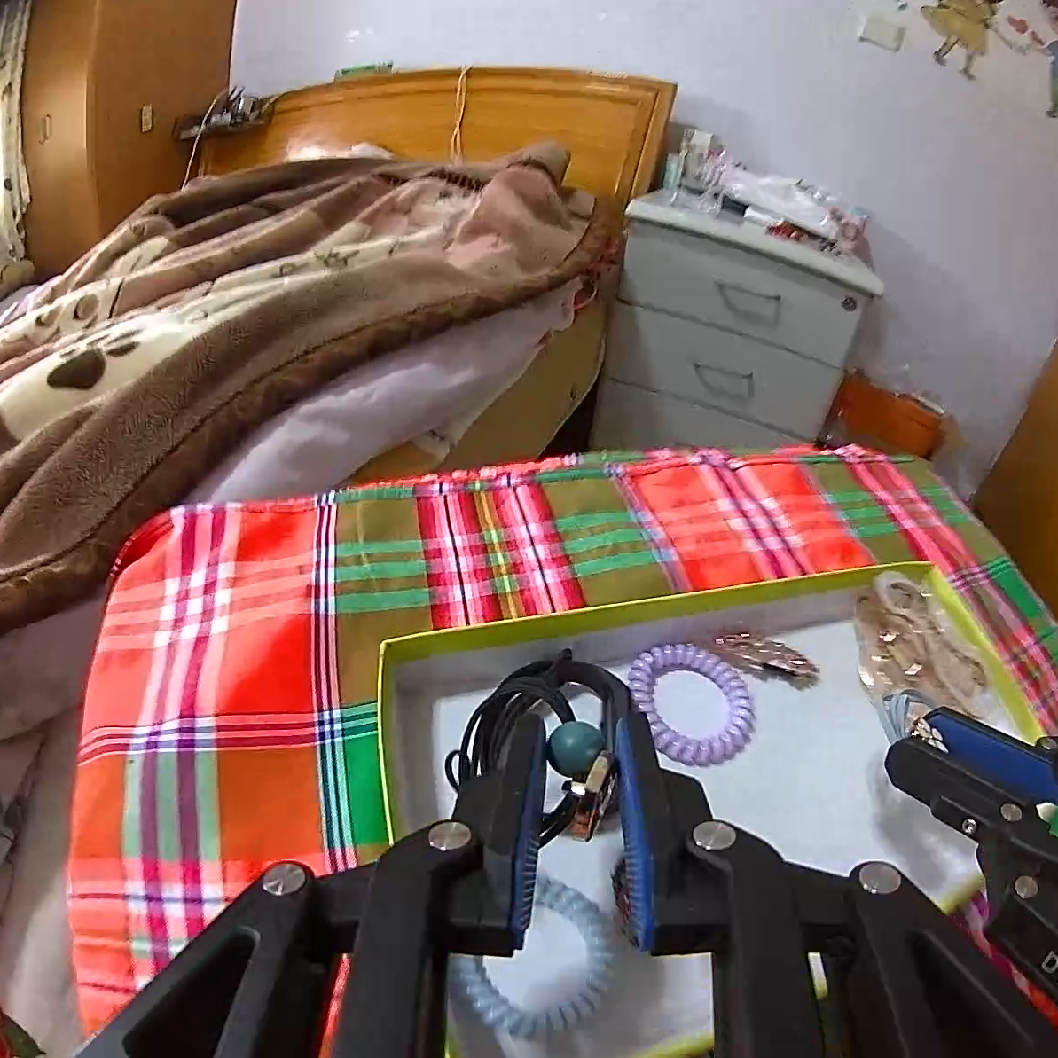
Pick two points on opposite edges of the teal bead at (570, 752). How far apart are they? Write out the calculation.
True span ~ 1.3 cm
Edges: (559, 773), (587, 723)
Span in pixels = sqrt((587 - 559)**2 + (773 - 723)**2) = 57 px
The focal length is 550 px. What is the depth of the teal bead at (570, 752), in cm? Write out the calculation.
Depth = focal length * true span / span in pixels = 550 * 1.3 / 57 = 12.5 cm
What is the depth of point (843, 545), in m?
0.29
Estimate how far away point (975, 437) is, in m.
1.09
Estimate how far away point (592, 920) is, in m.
0.15
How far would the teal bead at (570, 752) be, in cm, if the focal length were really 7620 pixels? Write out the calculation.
Depth = focal length * true span / span in pixels = 7620 * 1.3 / 57 = 173.8 cm
